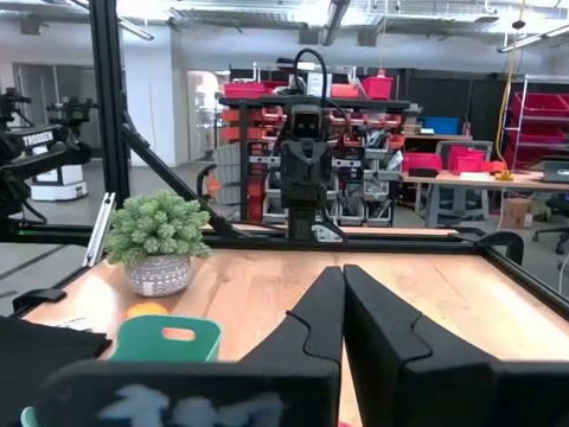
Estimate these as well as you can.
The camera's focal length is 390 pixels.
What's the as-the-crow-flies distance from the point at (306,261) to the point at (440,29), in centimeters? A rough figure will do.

455 cm

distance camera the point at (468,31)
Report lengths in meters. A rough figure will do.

4.29 m

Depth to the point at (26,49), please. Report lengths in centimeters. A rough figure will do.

437 cm

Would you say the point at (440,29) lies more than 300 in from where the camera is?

no

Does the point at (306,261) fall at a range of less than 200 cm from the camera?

yes

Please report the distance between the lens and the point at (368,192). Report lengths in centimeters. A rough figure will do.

220 cm

